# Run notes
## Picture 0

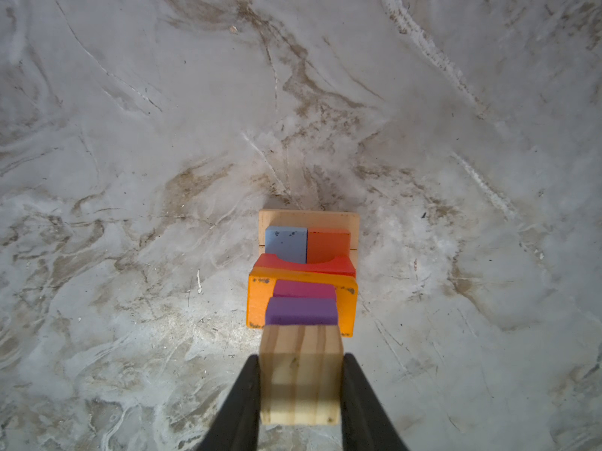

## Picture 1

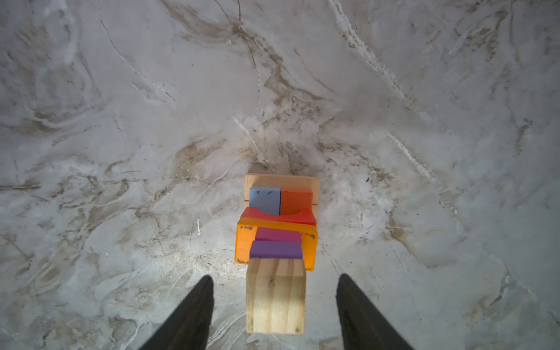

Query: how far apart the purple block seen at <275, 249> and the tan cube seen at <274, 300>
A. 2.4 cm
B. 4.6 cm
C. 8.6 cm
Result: A
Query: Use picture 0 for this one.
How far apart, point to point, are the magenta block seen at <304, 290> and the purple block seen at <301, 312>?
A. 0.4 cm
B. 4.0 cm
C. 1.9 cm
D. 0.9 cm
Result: C
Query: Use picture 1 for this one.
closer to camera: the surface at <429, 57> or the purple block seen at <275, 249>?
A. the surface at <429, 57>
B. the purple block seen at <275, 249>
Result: B
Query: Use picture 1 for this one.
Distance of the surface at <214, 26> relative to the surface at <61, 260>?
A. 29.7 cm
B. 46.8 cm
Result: A
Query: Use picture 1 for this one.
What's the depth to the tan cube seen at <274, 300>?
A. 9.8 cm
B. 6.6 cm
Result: A
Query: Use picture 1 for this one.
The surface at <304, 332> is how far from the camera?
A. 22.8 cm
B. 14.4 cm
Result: A
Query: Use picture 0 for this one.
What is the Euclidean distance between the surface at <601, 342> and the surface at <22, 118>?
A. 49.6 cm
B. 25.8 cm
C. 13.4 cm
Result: A
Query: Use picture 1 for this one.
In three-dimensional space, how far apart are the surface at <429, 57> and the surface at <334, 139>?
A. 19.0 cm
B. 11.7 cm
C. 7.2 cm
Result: B
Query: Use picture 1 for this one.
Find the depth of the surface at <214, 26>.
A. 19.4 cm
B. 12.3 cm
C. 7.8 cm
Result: A
